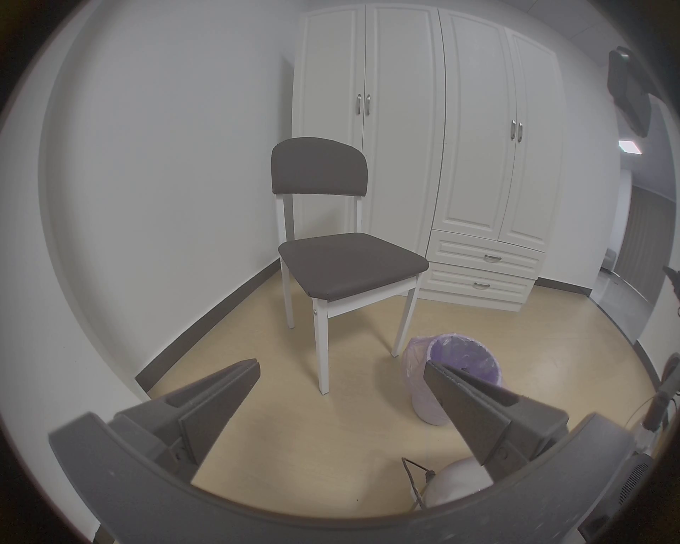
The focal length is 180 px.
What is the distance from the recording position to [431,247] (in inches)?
36.98

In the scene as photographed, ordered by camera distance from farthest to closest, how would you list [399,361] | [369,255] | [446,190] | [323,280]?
[446,190], [399,361], [369,255], [323,280]

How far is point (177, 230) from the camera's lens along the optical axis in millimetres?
567

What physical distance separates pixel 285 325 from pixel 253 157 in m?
0.963

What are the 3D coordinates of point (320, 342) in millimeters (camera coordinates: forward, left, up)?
(445, 47, -175)

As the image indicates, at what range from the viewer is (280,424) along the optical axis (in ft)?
1.484

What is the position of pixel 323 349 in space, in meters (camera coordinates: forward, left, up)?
(0.460, 0.042, -0.202)

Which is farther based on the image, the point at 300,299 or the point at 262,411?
the point at 300,299

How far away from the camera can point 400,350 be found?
0.706 metres

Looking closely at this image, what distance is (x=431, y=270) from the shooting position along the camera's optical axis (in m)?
1.002

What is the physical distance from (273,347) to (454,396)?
2.626 feet

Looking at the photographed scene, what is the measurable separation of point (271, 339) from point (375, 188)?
90.1 cm

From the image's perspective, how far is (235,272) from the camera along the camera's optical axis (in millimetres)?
937

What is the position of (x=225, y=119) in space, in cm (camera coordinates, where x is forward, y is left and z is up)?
(62.4, 54.9, 73.7)

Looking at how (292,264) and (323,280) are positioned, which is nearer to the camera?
(323,280)

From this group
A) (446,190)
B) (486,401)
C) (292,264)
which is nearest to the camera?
(486,401)

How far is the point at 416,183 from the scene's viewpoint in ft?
2.697

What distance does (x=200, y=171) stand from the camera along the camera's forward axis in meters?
0.604

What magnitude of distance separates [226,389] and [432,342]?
552 mm

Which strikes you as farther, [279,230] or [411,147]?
[411,147]

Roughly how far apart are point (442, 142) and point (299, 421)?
4.201ft

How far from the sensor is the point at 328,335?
0.821m

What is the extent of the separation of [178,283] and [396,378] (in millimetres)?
947
